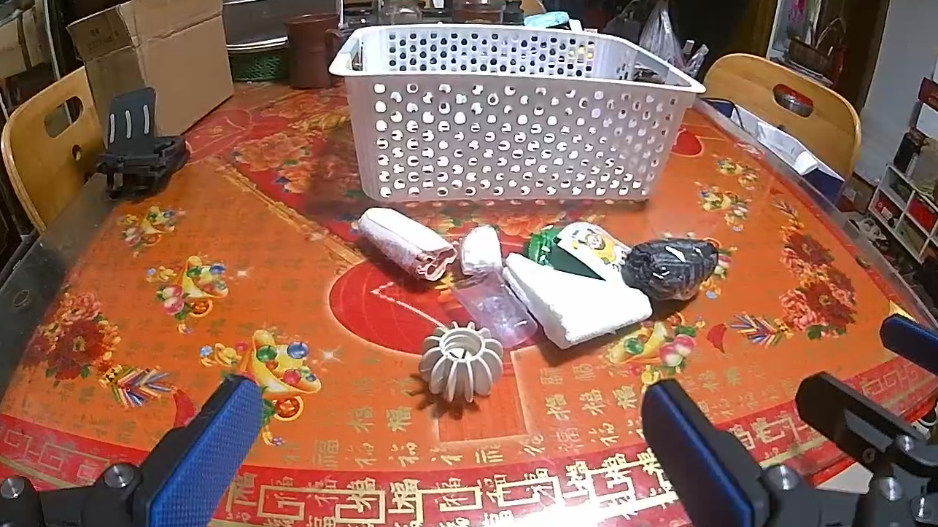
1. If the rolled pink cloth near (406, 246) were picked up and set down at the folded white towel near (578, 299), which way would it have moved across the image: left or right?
right
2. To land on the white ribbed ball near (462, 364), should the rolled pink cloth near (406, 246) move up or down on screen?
down
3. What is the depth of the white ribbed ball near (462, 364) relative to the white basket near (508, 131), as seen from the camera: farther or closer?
closer
